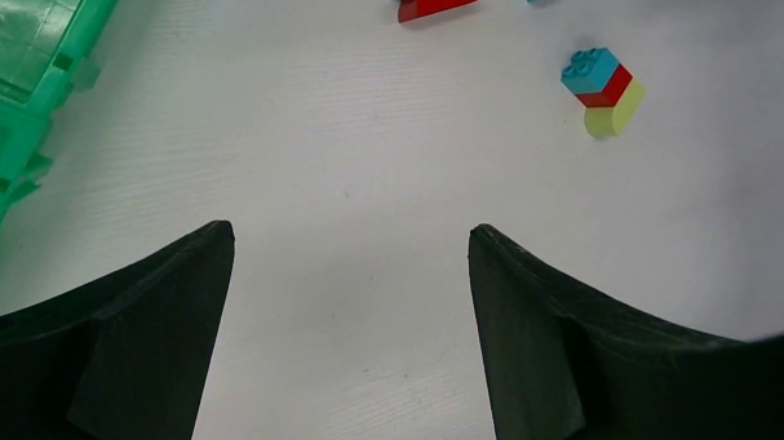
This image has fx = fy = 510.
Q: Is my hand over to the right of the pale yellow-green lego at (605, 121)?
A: No.
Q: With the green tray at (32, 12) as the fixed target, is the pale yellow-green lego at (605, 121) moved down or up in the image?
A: Up.
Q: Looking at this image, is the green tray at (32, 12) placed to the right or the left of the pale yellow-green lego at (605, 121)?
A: Left.
